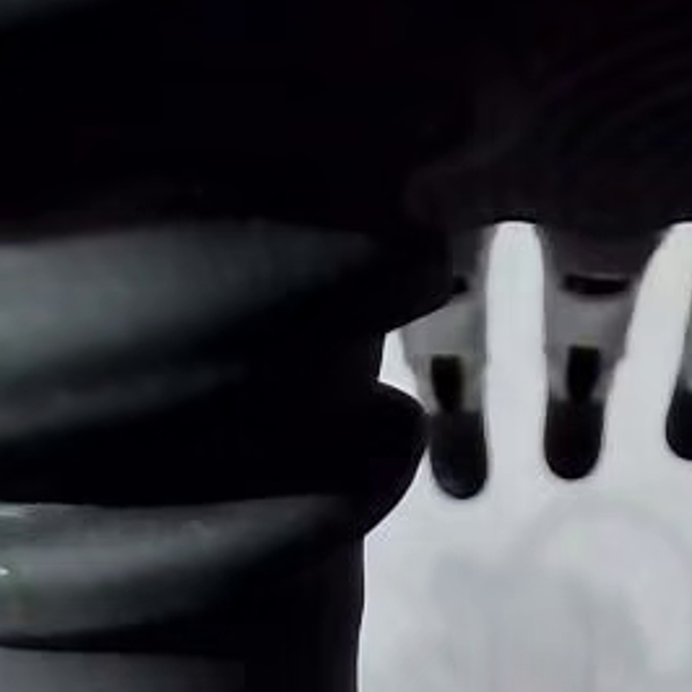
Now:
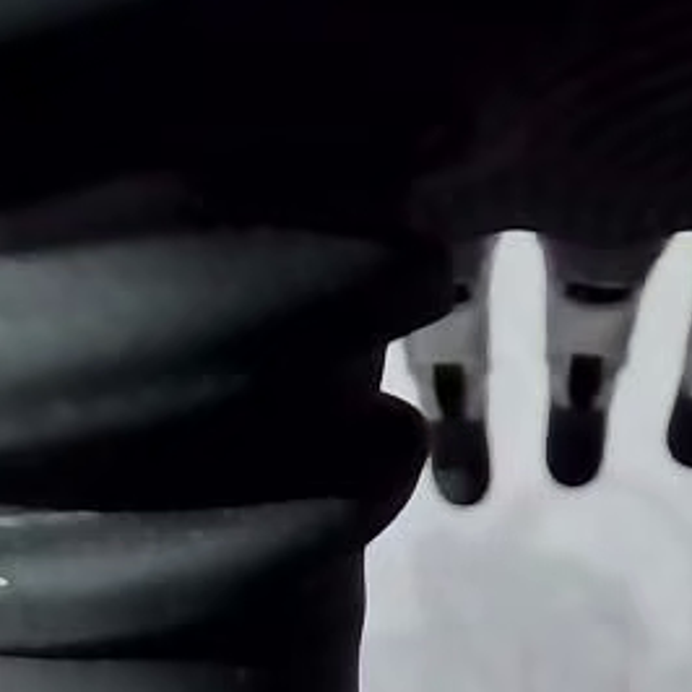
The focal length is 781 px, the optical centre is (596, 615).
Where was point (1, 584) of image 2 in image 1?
on the gripper
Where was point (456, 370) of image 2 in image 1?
on the gripper
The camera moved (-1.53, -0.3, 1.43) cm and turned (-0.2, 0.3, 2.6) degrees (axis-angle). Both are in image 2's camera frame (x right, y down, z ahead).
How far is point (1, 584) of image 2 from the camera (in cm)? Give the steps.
Same point in image 1: it moves with the camera, so can't triangulate
Depth ≈ 4.8 cm
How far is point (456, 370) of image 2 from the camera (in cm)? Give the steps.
Same point in image 1: it moves with the camera, so can't triangulate
Depth ≈ 12.2 cm
